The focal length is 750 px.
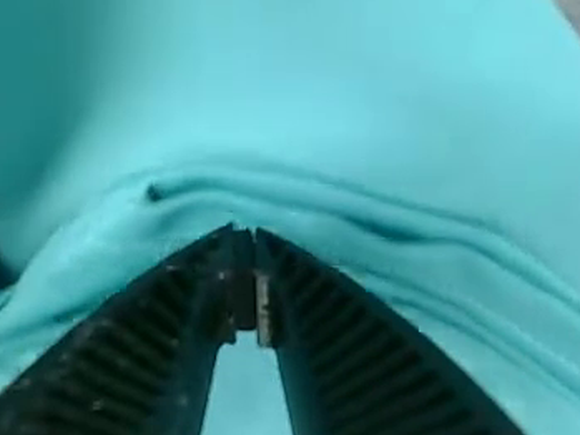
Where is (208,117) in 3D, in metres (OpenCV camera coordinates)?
(-0.013, -0.017, 0.124)

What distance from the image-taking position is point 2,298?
0.14 metres

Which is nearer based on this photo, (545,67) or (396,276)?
(545,67)

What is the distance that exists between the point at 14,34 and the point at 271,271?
0.184ft

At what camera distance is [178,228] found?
133 millimetres

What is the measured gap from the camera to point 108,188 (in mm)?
132

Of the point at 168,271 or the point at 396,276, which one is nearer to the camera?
the point at 168,271

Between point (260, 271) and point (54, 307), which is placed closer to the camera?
point (260, 271)

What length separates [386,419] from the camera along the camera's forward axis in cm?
9.2

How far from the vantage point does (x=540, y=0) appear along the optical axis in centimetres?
11.2

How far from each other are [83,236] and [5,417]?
0.05 metres

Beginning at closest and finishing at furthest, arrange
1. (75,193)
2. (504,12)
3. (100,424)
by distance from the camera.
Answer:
1. (100,424)
2. (504,12)
3. (75,193)

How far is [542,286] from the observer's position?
13.5 cm

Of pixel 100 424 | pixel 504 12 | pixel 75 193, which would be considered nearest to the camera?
pixel 100 424

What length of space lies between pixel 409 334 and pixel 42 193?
0.07 metres

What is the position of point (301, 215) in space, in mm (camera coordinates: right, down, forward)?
(2, 0, 131)

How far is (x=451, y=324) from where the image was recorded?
140 mm

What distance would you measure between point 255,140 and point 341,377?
0.04 m

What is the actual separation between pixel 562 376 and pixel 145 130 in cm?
8.9

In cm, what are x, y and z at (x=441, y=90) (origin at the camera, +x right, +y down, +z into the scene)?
(2.4, -2.0, 11.9)

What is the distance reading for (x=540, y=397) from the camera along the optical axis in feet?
0.48

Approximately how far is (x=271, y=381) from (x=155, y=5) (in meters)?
0.08

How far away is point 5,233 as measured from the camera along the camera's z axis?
0.14 meters
